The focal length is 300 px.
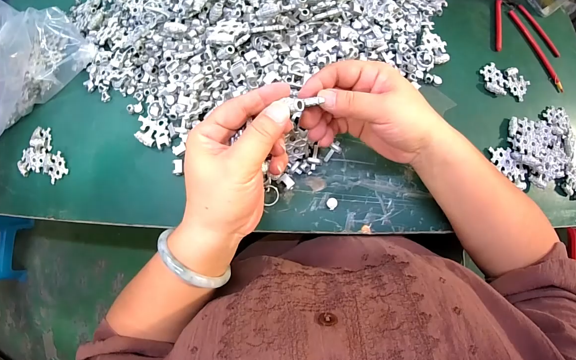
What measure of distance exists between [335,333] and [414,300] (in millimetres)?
62

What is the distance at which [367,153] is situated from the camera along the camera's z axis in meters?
0.301

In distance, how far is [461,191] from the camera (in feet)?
0.766

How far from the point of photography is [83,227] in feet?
3.145

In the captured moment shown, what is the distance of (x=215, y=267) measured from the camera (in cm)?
22.6

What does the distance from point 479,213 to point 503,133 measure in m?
0.140

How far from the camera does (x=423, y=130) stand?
215 millimetres

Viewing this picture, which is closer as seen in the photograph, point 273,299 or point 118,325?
point 273,299

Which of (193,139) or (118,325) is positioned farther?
(118,325)

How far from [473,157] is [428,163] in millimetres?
42

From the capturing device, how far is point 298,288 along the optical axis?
0.717 ft

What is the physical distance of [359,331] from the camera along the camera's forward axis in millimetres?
178

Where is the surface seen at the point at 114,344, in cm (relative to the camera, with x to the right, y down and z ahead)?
(-15.2, 14.5, 20.7)

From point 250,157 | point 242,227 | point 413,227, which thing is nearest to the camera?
point 250,157

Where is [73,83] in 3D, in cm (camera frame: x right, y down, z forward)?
(-28.0, -13.3, 31.4)

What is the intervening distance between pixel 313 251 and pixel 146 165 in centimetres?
20.0

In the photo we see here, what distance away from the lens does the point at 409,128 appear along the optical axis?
214 millimetres

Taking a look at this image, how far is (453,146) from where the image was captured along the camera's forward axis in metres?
0.223

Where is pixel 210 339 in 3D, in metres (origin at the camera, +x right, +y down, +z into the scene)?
(-0.053, 0.111, 0.185)

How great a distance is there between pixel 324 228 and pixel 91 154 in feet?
0.920

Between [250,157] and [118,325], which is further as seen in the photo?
[118,325]

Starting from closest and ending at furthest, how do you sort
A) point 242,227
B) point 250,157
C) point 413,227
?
point 250,157
point 242,227
point 413,227

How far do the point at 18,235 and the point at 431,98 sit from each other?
5.290 ft
